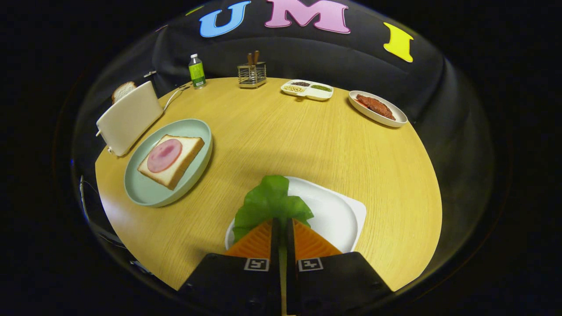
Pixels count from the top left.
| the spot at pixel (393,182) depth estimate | 0.192 m. |
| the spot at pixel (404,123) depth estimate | 0.275 m. |
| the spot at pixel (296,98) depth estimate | 0.379 m. |
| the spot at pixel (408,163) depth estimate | 0.223 m. |
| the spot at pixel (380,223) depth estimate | 0.147 m. |
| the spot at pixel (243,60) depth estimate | 0.506 m. |
